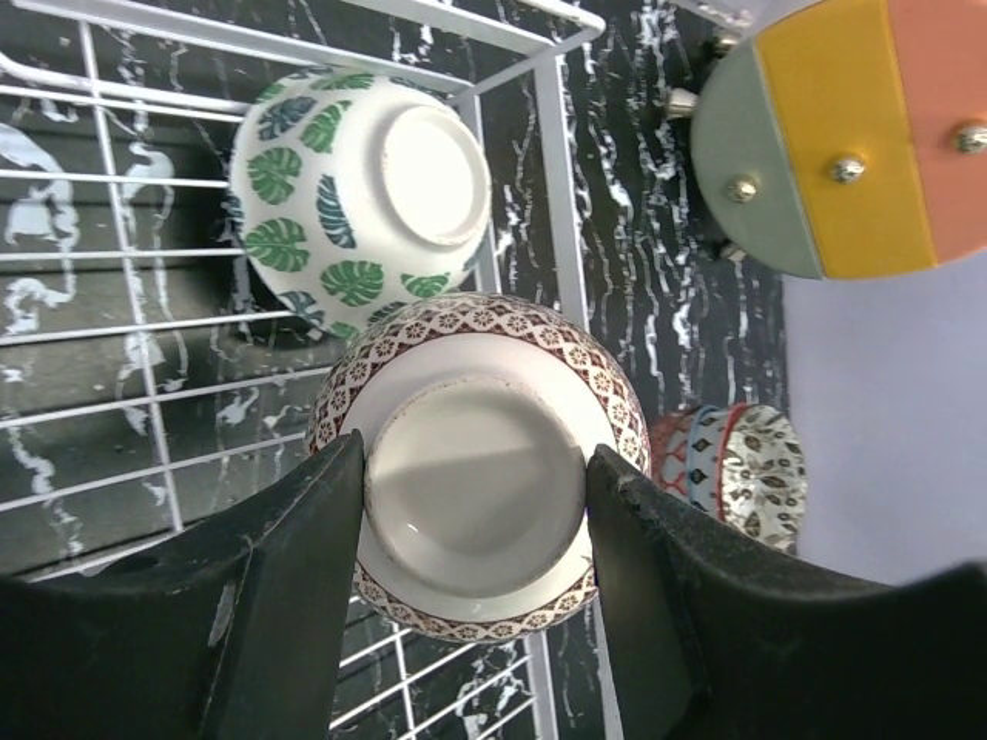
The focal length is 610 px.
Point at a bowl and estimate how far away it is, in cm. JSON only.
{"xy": [361, 176], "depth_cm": 21.8}
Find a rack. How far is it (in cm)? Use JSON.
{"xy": [540, 54], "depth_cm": 26.9}
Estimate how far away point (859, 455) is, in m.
0.72
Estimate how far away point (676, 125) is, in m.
0.54
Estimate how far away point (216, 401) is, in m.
0.27
